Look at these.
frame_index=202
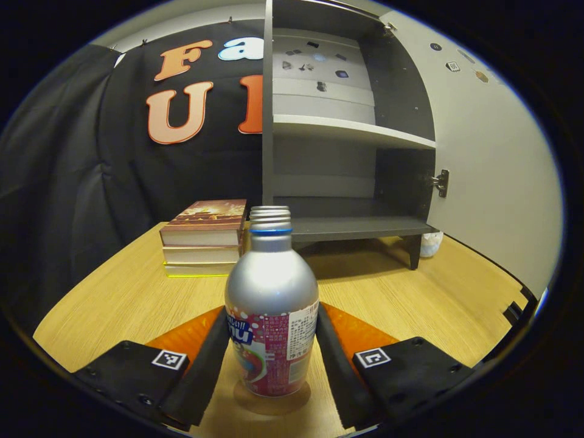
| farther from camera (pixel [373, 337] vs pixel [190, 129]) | pixel [190, 129] |
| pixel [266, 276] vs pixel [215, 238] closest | pixel [266, 276] |
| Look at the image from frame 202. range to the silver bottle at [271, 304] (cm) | 9.1 |
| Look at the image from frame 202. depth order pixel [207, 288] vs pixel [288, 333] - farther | pixel [207, 288] |
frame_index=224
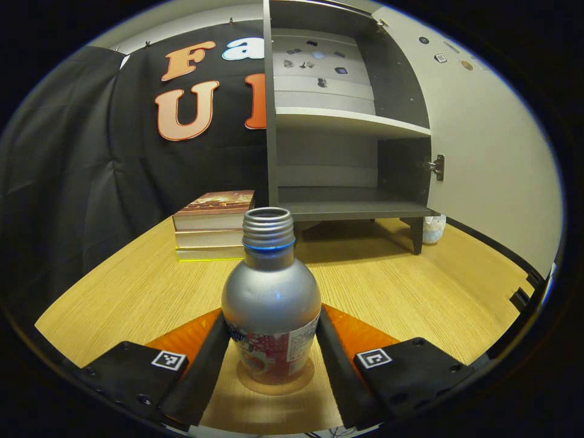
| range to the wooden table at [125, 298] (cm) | 23.3 |
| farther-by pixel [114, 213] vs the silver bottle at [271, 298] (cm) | 51.7 |
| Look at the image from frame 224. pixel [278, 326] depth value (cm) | 8.9 |
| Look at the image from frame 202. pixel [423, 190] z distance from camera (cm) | 37.2 |
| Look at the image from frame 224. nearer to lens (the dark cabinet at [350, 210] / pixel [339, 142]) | dark cabinet at [350, 210] |
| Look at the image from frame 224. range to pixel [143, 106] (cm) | 57.7 |
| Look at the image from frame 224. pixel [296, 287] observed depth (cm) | 9.9 |
